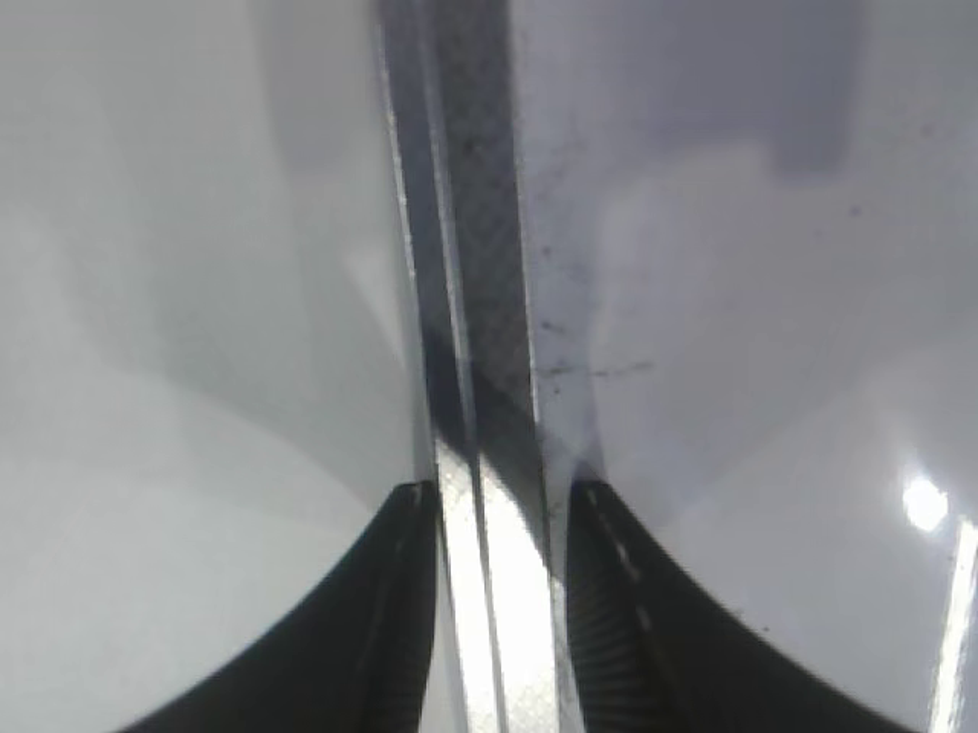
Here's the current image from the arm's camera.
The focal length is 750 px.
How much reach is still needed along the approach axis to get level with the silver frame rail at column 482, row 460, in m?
About 0.006 m.
